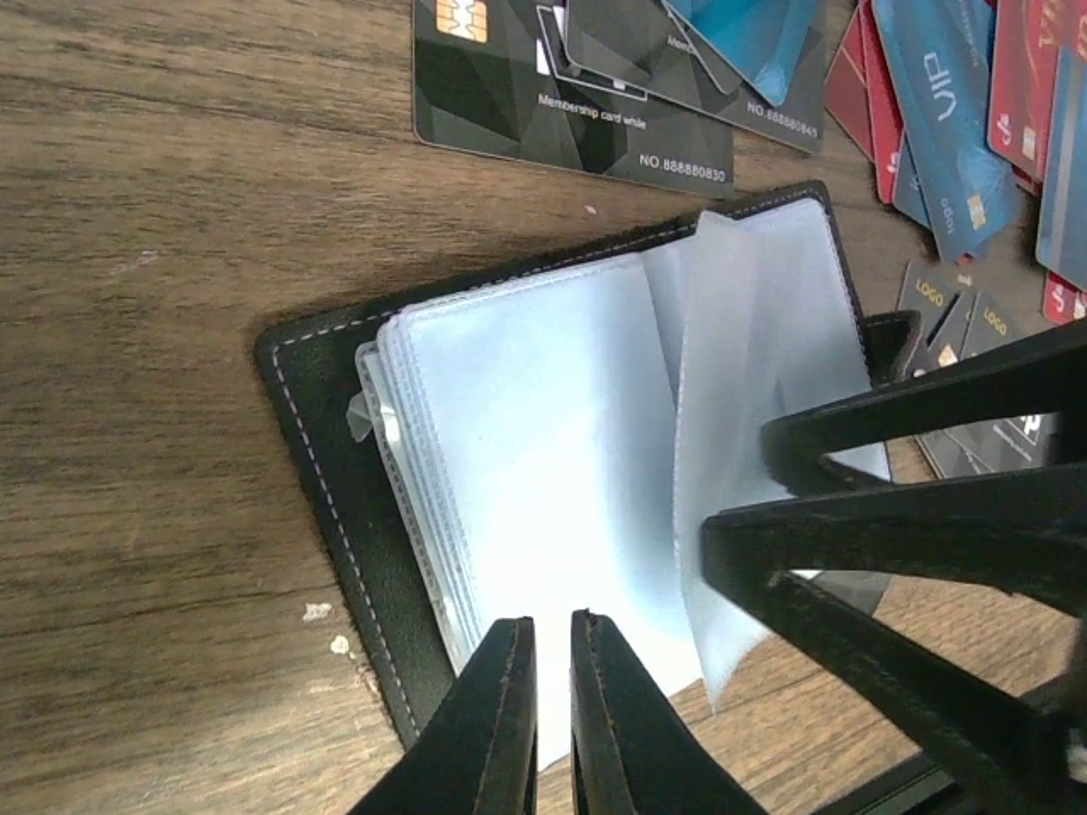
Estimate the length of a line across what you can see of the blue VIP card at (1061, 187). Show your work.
Physical size ≈ 8.2 cm
Edge pixels: (1061, 55), (1061, 274)
Apparent size = 274 - 55 = 219 px
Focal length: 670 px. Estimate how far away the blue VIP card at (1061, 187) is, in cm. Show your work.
Distance = focal length · physical size / apparent size = 670 · 8.2 / 219 = 25.1 cm
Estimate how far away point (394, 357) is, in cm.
11.7
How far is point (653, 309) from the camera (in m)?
0.15
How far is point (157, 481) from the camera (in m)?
0.11
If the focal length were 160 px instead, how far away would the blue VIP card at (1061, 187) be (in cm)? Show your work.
Distance = focal length · physical size / apparent size = 160 · 8.2 / 219 = 6.0 cm
